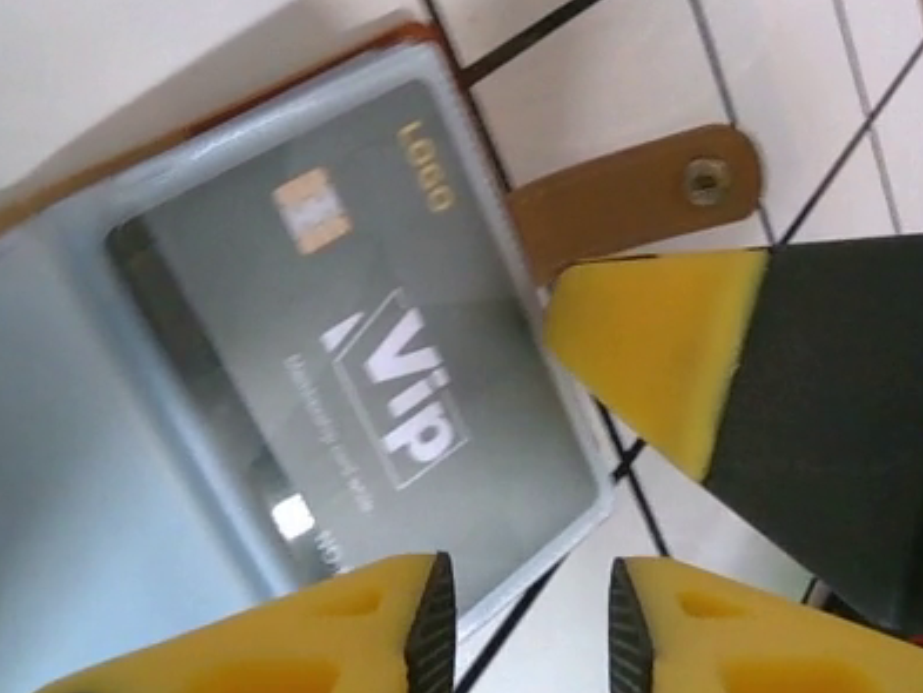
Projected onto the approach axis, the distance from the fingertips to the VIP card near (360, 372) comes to 5.9 centimetres.
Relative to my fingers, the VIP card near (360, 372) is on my left.
